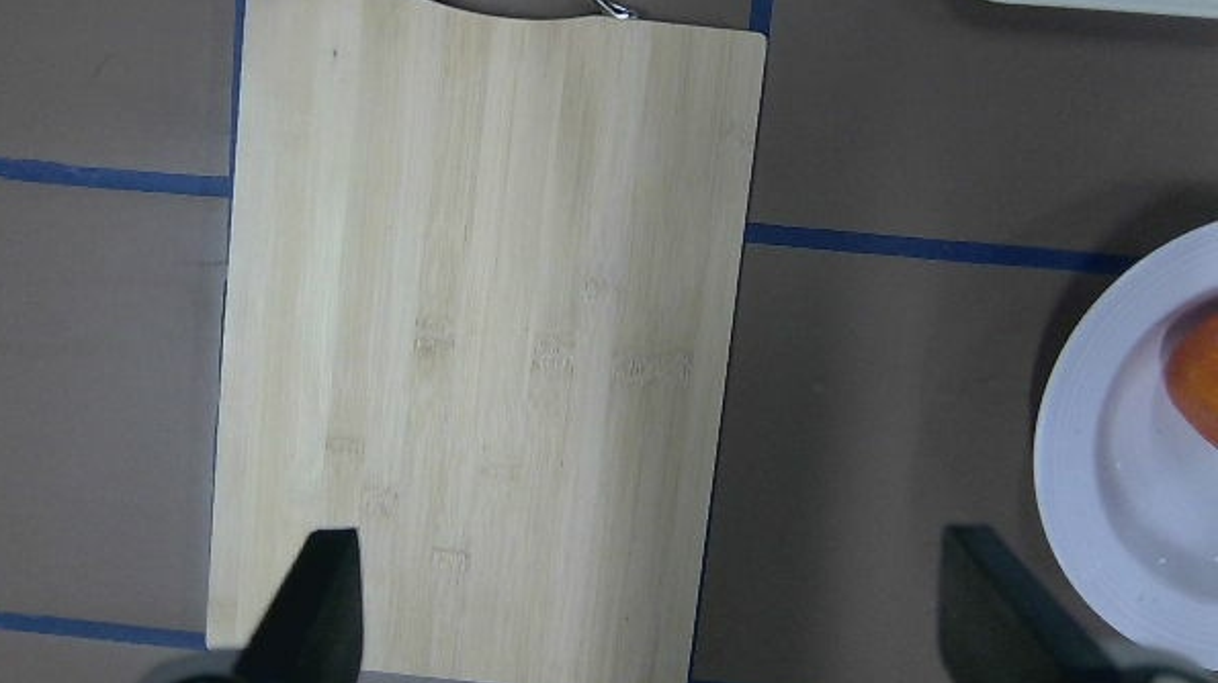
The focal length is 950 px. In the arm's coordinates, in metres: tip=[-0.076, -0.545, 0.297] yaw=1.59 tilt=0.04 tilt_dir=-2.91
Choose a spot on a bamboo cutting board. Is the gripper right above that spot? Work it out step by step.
Bamboo cutting board: at (488, 217)
Going straight down, the gripper lands at: (604, 284)
Gap right in the picture: about -0.055 m
Gap up in the picture: about 0.034 m
Picture right, in the arm's axes = (cos(yaw), sin(yaw)) = (cos(1.59), sin(1.59)) = (-0.019, 1.000)
Picture up, in the arm's axes = (-sin(yaw), cos(yaw)) = (-1.000, -0.019)
Move = gap right * picture right + gap up * picture up = -0.055 * (-0.019, 1.000) + 0.034 * (-1.000, -0.019) = (-0.033, -0.056) m
Target = tip + move = (-0.076, -0.545) + (-0.033, -0.056) = (-0.109, -0.601) m
Distance to move = sqrt((-0.033)^2 + (-0.056)^2) = 0.065 m
Lined up (within 0.02 m)? 0.065 >= 0.02, so no
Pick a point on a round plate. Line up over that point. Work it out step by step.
Round plate: at (1124, 469)
Going straight down, the gripper lands at: (604, 284)
Gap right in the picture: about 0.250 m
Gap up in the picture: about -0.095 m
Picture right, in the arm's axes = (cos(yaw), sin(yaw)) = (cos(1.59), sin(1.59)) = (-0.019, 1.000)
Picture up, in the arm's axes = (-sin(yaw), cos(yaw)) = (-1.000, -0.019)
Move = gap right * picture right + gap up * picture up = 0.250 * (-0.019, 1.000) + (-0.095) * (-1.000, -0.019) = (0.090, 0.252) m
Target = tip + move = (-0.076, -0.545) + (0.090, 0.252) = (0.014, -0.293) m
Distance to move = sqrt(0.090^2 + 0.252^2) = 0.268 m
Lined up before the move (within 0.02 m)? 0.268 >= 0.02, so no
